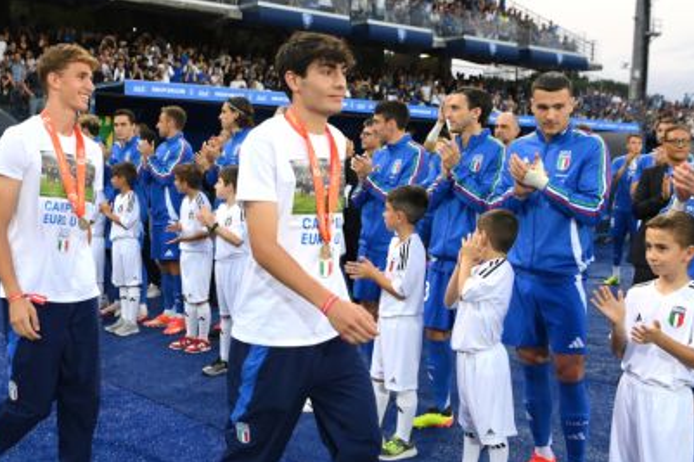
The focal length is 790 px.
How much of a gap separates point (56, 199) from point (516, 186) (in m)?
2.37

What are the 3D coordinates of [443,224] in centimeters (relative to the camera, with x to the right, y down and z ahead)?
(68, -5, 553)

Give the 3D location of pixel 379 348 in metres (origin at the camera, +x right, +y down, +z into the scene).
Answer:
(0.21, 0.76, 5.04)

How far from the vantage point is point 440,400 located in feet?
18.5

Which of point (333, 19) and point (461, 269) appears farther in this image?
point (333, 19)

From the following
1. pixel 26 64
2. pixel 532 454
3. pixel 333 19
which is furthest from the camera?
pixel 333 19

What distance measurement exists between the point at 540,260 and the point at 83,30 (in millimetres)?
25965

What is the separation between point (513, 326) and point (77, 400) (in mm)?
2352

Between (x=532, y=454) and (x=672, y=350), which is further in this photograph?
(x=532, y=454)

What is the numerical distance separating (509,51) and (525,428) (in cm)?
2900

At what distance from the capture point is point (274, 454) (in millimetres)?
3070

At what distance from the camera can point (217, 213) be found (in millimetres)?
6806

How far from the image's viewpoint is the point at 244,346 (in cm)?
305

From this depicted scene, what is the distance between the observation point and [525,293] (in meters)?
4.37

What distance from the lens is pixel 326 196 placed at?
308 cm

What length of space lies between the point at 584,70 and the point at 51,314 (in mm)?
35503

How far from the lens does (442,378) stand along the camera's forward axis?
5.62 meters

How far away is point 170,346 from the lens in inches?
301

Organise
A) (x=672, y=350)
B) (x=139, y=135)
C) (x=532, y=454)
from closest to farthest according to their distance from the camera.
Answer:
(x=672, y=350) → (x=532, y=454) → (x=139, y=135)

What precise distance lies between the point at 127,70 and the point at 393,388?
1854 cm

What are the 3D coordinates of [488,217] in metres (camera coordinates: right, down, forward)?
(0.78, -0.07, 4.34)

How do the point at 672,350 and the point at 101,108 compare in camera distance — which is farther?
the point at 101,108

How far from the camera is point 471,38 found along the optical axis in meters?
31.3
